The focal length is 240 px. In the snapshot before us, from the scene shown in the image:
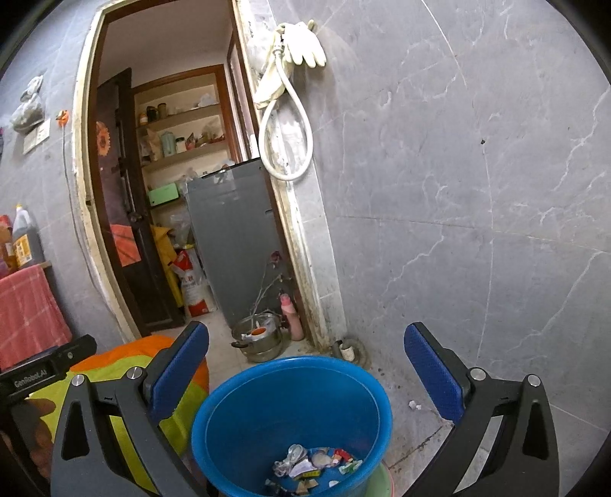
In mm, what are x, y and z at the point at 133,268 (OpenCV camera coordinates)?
(-1139, 89, 1278)

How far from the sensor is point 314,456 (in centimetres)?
37.2

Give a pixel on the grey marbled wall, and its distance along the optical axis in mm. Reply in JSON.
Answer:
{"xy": [476, 229], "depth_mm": 320}

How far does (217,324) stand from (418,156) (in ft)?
4.703

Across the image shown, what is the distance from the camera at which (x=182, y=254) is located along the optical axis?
1.515 m

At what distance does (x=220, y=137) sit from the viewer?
180.3 cm

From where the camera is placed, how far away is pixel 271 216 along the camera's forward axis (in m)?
1.170

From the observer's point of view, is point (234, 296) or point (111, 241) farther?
point (234, 296)

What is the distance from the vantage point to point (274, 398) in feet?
1.208

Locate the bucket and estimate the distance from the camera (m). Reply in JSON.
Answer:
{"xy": [236, 413], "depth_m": 0.317}

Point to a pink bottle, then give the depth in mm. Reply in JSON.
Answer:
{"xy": [292, 317], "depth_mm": 1051}

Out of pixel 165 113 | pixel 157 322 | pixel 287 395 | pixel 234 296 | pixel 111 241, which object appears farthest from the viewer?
pixel 165 113

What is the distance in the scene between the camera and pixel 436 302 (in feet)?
1.506

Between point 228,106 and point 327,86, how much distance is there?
157.6cm

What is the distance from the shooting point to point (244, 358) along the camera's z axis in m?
1.019

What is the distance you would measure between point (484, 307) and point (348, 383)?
28.7cm

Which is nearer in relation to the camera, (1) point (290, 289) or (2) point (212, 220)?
(2) point (212, 220)

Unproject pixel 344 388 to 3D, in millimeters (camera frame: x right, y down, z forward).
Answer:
(66, 214, 329)

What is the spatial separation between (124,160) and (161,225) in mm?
608

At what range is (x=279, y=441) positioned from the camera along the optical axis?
0.378 meters

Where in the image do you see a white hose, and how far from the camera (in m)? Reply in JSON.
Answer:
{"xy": [309, 141], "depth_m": 0.675}

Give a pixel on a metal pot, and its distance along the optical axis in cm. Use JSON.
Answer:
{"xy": [259, 340], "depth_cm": 95.0}
